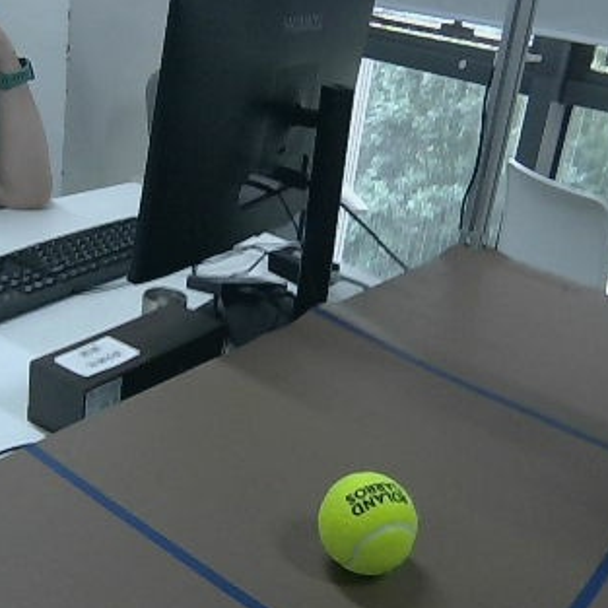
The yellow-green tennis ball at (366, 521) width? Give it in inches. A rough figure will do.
3
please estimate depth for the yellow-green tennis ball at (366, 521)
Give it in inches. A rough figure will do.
25
